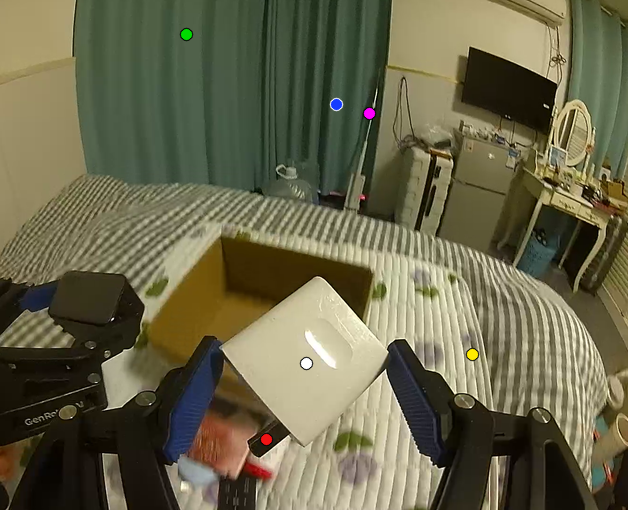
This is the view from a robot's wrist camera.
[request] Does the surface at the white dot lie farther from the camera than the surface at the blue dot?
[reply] no
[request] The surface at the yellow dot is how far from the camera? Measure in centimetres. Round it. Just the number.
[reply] 36
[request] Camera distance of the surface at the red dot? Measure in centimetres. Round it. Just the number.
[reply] 11
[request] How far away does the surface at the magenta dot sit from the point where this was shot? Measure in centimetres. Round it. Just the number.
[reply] 199
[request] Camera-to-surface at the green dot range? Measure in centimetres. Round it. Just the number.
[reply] 104
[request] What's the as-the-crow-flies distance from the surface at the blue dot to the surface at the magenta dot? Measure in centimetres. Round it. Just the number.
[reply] 26
